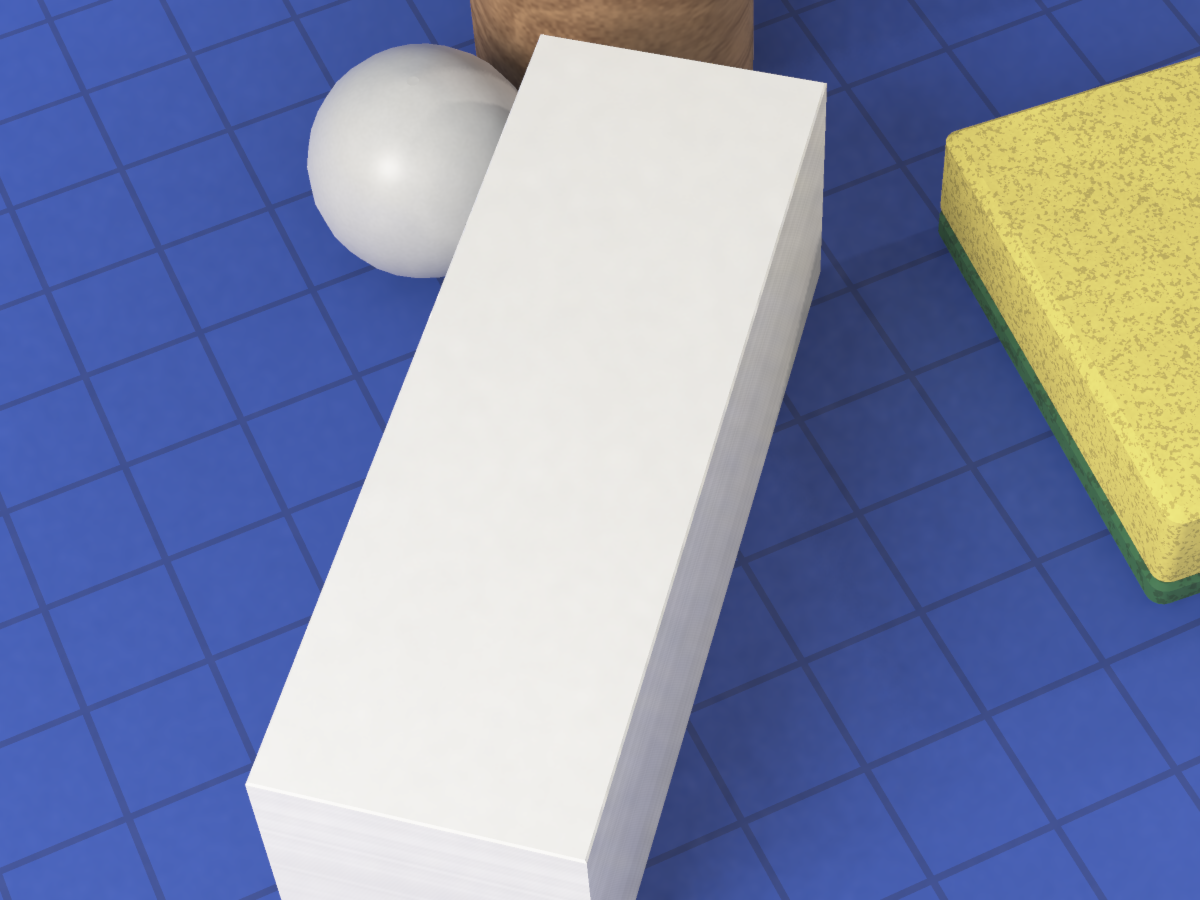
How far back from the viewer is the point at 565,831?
0.38m

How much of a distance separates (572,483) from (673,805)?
0.200 ft

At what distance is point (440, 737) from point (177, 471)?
11.4 cm

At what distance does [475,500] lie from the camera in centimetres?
41.7

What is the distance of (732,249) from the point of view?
444 mm

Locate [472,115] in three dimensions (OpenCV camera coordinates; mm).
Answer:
(-23, -59, 481)

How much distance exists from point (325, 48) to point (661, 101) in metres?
0.11

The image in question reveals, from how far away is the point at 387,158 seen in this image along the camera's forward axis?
47.8cm

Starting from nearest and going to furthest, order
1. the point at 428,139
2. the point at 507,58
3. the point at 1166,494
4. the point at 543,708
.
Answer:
the point at 543,708 < the point at 1166,494 < the point at 428,139 < the point at 507,58

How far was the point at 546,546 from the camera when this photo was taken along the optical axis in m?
0.41

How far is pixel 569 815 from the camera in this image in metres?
0.39

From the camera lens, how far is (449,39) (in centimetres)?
54.6

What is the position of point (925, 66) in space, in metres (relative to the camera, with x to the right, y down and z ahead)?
(0.064, -0.076, 0.536)

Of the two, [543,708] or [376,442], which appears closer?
[543,708]

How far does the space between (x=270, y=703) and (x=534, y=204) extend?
0.10m

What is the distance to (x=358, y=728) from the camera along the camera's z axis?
39.5cm

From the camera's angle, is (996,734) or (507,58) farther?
(507,58)
